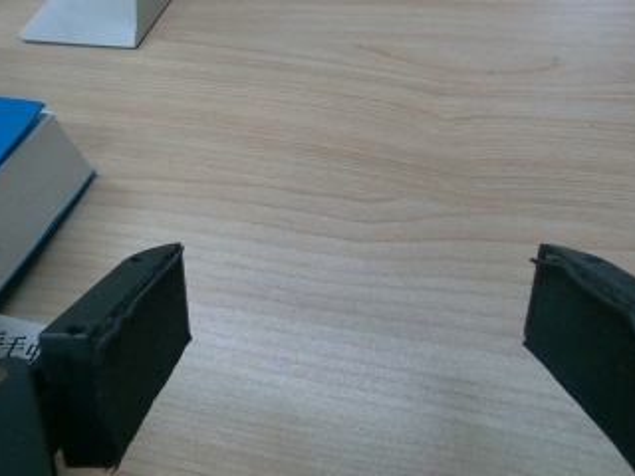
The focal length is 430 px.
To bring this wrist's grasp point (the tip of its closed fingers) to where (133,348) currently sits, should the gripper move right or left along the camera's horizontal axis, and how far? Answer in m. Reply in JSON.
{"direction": "left", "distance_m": 0.040}

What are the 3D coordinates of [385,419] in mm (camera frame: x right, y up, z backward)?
(21, -57, -134)

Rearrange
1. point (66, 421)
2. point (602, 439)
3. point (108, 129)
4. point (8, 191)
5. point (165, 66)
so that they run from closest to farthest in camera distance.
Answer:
point (66, 421)
point (602, 439)
point (8, 191)
point (108, 129)
point (165, 66)

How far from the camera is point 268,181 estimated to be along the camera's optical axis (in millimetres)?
186

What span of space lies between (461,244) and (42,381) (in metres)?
0.138

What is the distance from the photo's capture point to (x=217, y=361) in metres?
0.149

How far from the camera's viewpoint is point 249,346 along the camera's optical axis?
150mm

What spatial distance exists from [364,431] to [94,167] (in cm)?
16.5

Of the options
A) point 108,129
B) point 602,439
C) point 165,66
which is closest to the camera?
point 602,439

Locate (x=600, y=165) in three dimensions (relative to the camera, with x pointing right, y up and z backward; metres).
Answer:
(0.115, 0.029, -0.174)

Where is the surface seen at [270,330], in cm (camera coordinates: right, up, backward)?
(-1.6, -3.3, -15.2)

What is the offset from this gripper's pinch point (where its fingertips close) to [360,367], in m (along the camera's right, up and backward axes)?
(0.005, -0.037, -0.030)

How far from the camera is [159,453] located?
0.444 ft

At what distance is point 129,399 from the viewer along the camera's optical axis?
0.072 metres

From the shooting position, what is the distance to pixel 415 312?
5.92 inches

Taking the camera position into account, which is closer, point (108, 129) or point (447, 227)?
point (447, 227)

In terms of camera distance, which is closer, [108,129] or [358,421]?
[358,421]

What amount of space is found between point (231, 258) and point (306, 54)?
12.3cm

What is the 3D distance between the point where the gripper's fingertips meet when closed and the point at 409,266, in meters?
0.053

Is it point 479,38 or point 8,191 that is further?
point 479,38

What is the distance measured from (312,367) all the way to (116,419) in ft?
0.274

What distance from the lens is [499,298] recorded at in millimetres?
150

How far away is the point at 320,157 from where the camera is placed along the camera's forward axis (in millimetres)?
190

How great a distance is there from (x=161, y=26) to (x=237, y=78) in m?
0.072

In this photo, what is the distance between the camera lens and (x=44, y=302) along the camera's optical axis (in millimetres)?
167

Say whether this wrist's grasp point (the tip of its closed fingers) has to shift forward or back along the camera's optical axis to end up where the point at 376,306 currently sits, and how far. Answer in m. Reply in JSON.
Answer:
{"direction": "forward", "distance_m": 0.041}
